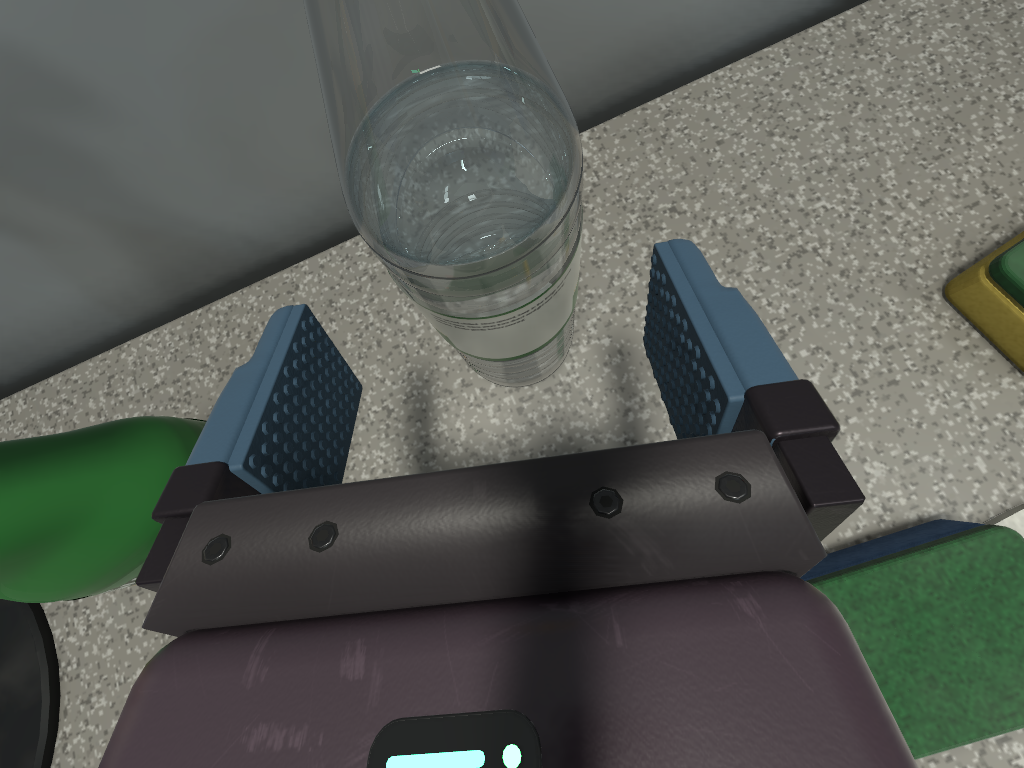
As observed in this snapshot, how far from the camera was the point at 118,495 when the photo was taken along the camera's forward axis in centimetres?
14.3

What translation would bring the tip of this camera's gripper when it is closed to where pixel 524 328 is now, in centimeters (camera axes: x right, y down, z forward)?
(1.2, -0.1, 1.5)

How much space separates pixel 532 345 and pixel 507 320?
3.4 centimetres

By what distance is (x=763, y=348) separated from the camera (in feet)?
0.272

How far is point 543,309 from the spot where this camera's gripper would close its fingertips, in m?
0.021

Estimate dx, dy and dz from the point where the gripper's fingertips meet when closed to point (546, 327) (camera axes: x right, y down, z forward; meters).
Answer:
(0.020, -0.003, 0.026)

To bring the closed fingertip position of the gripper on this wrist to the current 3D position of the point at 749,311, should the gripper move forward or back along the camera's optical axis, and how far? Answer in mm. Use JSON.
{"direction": "back", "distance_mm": 40}

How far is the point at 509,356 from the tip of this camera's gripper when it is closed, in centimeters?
4.1

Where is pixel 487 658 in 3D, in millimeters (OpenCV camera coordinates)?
(-3, 33, 52)

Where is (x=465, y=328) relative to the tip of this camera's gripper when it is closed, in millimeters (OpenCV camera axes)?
(-8, 0, 9)

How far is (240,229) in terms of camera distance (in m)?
0.245

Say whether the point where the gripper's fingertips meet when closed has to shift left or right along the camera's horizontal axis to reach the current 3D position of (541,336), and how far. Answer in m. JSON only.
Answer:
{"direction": "right", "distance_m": 0.018}

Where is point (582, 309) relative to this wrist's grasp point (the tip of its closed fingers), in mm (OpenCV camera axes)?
(47, -24, 112)

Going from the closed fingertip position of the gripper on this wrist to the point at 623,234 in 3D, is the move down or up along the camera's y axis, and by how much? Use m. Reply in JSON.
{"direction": "up", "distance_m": 0.069}

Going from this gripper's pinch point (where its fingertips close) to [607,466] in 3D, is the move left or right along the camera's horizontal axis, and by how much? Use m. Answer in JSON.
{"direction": "right", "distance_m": 0.022}

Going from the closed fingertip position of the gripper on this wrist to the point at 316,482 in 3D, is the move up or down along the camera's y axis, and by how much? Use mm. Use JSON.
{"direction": "down", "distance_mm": 44}

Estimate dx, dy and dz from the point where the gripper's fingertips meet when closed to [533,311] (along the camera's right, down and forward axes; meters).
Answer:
(0.014, -0.005, 0.005)

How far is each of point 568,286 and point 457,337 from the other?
0.043 m

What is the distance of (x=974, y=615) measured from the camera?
16.4 centimetres
